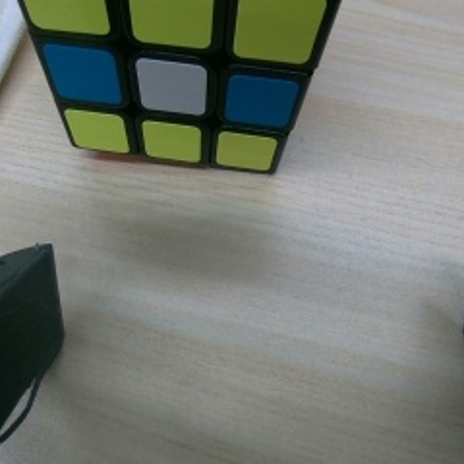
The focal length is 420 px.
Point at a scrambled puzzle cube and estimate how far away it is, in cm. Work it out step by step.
Position in the image: (178, 74)
Opposite edges: (51, 86), (306, 86)
Span in the image = 306 - 51 = 255 px
Physical span ≈ 5.5 cm
Depth = focal length · physical span / span in the image = 420 · 5.5 / 255 = 9.1 cm
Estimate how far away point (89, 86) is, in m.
0.091
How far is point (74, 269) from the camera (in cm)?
10.4
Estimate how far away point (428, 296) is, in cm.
10.1
